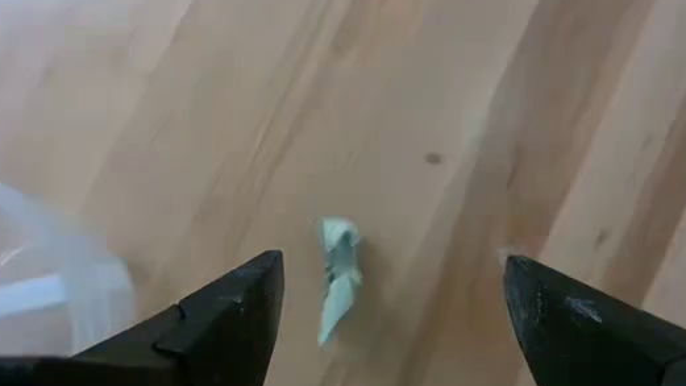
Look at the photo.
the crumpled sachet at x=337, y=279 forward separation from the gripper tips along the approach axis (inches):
2.1
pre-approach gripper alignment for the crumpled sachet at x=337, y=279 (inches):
left: 0.8, then down: 1.2
